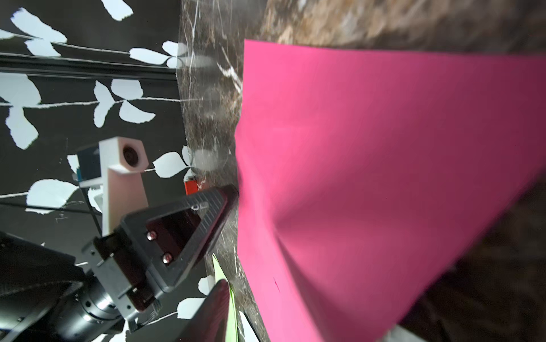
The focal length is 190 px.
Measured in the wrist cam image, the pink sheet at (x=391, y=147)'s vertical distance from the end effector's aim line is 70 mm up.
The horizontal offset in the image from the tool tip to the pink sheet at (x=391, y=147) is 34 mm to the right.
